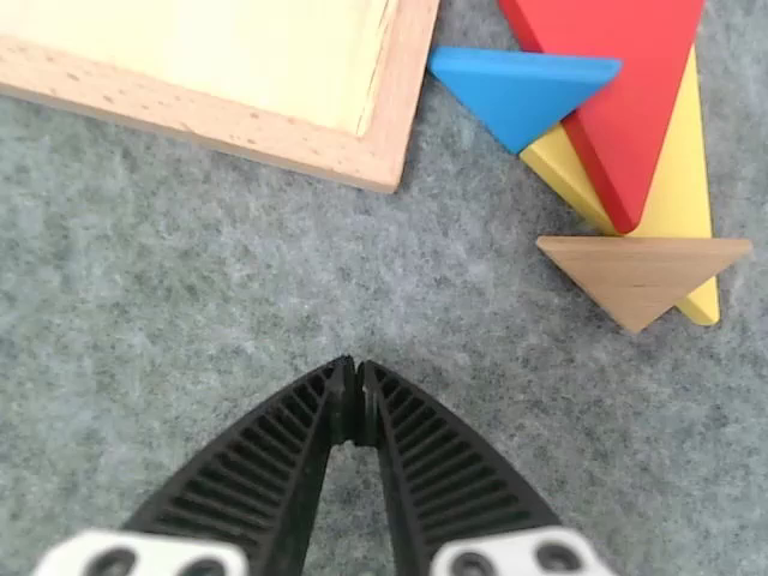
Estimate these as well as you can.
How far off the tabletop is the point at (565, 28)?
Approx. 0.6 in
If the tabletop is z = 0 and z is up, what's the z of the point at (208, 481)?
Approx. 1.8 in
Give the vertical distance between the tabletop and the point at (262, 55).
Approx. 0.0 in
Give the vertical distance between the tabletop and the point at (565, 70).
Approx. 1.1 in
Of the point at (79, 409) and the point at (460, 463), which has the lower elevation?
The point at (79, 409)
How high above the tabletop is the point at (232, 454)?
Approx. 1.6 in
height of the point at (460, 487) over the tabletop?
Approx. 1.8 in
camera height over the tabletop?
Approx. 5.4 in
